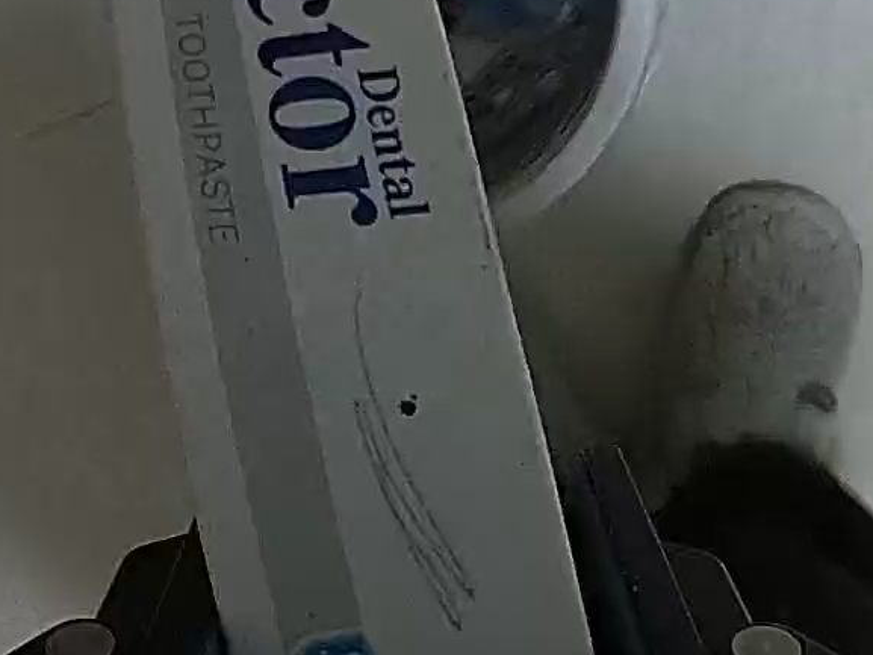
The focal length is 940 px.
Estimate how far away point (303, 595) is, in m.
0.083
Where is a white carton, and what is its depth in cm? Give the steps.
Pixel: (371, 475)
Edge pixels: (194, 483), (532, 402)
Apparent span = sqrt((532 - 194)^2 + (483 - 402)^2) = 348 px
Actual span ≈ 3.3 cm
Distance = focal length * actual span / apparent span = 940 * 3.3 / 348 = 8.9 cm
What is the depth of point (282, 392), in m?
0.087
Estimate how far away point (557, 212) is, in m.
0.598
